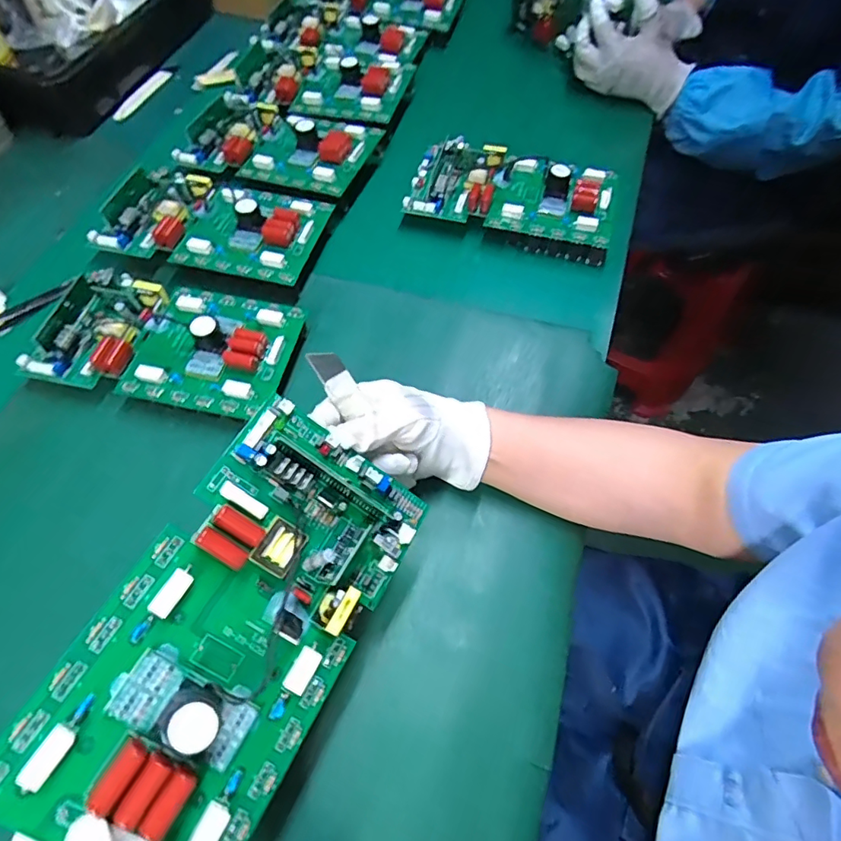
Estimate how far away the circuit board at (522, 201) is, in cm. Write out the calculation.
Edge pixels: (412, 176), (611, 223)
Actual size ~ 23.1 cm
Size in pixels = sqrt((611 - 412)**2 + (223 - 176)**2) = 204 px
Focal length ~ 520 px
Depth = focal length * actual size / size in pixels = 520 * 23.1 / 204 = 58.9 cm
